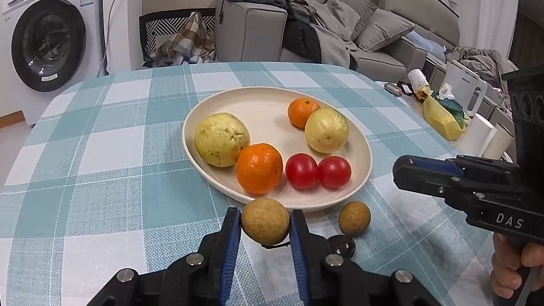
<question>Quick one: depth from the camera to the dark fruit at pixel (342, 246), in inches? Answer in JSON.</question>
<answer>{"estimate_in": 6}</answer>
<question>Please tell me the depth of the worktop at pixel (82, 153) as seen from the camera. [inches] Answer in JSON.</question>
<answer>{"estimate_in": 8}</answer>
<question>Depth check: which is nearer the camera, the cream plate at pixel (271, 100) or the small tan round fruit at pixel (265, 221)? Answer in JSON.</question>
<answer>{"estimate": "small tan round fruit"}</answer>
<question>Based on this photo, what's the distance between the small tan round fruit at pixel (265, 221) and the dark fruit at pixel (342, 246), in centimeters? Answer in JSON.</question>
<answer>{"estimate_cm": 7}</answer>
